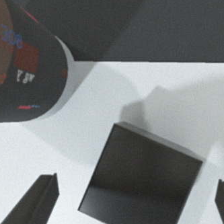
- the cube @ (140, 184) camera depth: 107mm
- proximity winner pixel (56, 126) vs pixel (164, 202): pixel (164, 202)
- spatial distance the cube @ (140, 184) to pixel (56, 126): 78mm
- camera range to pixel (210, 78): 145mm
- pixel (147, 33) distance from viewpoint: 155mm
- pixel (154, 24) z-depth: 154mm
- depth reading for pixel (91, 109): 157mm
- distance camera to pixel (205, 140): 144mm
